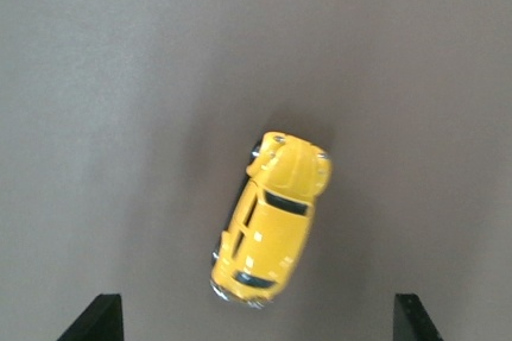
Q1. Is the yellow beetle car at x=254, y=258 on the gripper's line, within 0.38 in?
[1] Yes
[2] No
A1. [2]

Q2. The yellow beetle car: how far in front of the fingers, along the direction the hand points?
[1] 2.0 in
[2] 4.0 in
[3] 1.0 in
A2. [2]

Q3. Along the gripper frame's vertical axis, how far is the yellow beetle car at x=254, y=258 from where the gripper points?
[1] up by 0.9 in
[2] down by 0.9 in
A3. [2]

